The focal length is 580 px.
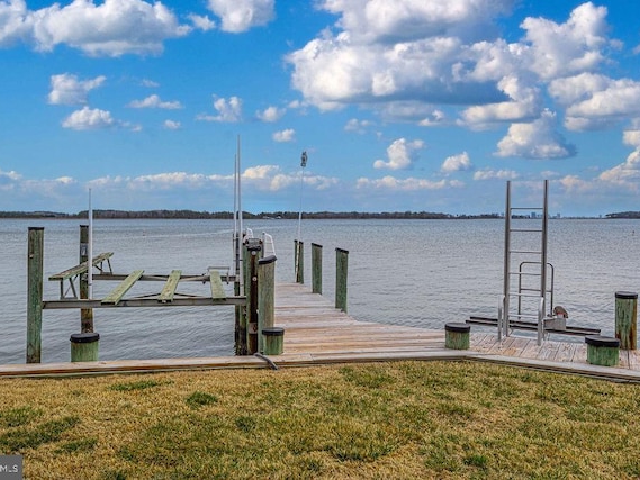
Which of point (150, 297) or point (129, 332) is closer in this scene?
point (150, 297)

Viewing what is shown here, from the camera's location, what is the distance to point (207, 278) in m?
13.3

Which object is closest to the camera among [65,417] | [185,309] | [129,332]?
[65,417]

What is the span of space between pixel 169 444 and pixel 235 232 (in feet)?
30.9

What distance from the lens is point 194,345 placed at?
47.6ft

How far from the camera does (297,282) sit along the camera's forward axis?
16848 mm

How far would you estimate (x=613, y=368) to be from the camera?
6.93 m

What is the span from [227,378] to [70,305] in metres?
3.59

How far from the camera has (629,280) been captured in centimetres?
2801

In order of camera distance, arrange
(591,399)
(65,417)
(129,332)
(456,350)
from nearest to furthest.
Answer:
1. (65,417)
2. (591,399)
3. (456,350)
4. (129,332)

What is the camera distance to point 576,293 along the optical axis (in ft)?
75.9

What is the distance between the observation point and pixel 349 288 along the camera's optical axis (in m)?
25.3

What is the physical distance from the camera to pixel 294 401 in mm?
5507

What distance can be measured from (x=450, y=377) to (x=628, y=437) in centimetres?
201

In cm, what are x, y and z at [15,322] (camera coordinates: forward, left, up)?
(1685, 901, -243)

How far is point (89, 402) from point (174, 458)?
5.23ft

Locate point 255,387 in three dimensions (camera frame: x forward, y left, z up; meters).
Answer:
(5.98, 0.67, -1.53)

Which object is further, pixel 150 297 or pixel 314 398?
pixel 150 297

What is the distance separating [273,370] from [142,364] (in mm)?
1542

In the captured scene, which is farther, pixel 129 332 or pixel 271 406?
pixel 129 332

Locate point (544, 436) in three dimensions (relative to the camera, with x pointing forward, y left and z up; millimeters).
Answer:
(4781, -1839, -1611)

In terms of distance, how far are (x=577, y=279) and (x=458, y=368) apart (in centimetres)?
2372

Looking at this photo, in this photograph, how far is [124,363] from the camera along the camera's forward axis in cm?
669
